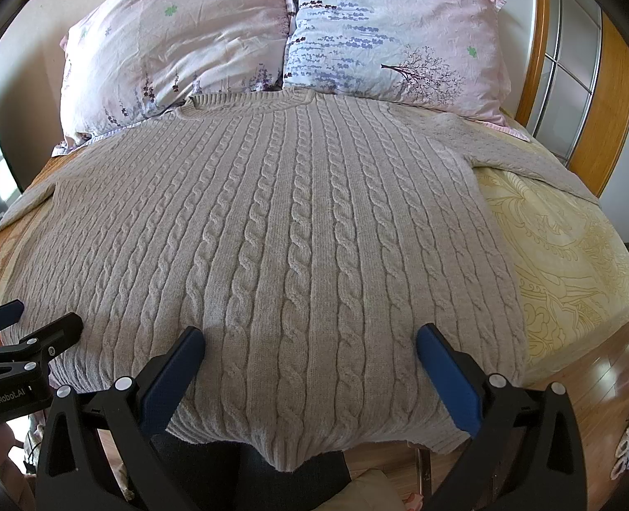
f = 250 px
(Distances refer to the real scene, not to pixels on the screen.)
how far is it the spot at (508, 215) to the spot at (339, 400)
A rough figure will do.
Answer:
The spot at (339, 400) lies at a distance from the spot at (508, 215) of about 22 cm.
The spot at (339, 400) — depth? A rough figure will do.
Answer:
The distance from the camera to the spot at (339, 400) is 10 cm.
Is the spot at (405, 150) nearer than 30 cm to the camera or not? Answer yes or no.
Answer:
Yes
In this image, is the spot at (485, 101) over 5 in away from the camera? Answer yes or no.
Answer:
Yes
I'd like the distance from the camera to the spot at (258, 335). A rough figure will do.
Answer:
Looking through the camera, the spot at (258, 335) is about 11 cm away.
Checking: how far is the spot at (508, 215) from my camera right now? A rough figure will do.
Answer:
Measured from the camera, the spot at (508, 215) is 19 cm away.
